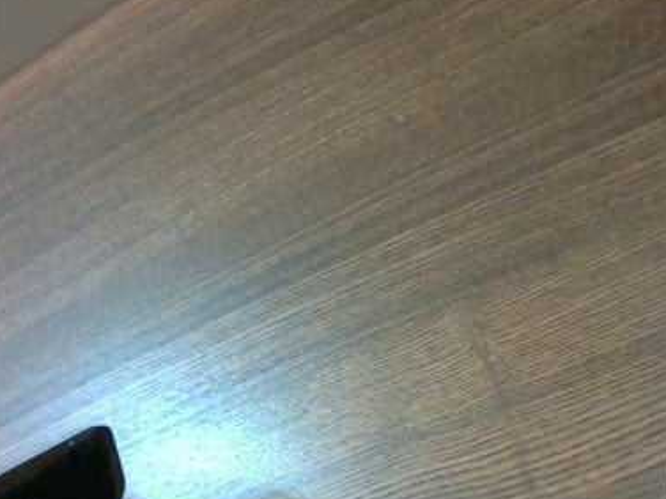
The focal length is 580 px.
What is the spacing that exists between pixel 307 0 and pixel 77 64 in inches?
6.82

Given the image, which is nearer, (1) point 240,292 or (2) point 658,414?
(2) point 658,414

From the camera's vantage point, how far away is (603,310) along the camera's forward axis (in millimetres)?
251

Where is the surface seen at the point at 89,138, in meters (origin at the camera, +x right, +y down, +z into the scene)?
(-0.157, -0.073, 0.400)

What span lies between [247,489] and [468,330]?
0.14 metres

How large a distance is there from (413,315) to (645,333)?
0.11 m

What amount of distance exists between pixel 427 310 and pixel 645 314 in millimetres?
102

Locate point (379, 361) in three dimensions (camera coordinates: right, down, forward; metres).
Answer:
(0.025, 0.057, 0.291)

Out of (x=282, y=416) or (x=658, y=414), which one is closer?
(x=658, y=414)

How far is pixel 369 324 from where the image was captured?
11.68 inches

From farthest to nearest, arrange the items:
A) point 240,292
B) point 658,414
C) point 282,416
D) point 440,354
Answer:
point 240,292 > point 282,416 > point 440,354 > point 658,414

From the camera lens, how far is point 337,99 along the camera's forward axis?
328mm

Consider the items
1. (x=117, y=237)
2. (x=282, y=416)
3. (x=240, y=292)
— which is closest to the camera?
(x=282, y=416)

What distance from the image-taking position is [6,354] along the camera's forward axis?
1.294ft

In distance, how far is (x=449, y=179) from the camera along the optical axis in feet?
0.96

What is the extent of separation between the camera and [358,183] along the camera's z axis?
12.35 inches

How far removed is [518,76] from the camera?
0.29 m

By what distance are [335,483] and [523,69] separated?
0.760 feet

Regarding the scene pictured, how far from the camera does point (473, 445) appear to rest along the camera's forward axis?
0.868 feet

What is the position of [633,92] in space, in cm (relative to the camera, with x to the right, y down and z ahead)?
(14.6, -7.7, 26.2)

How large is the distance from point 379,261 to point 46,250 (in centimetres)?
22.9

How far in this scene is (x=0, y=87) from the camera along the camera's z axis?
1.451 feet

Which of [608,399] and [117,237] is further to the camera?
[117,237]
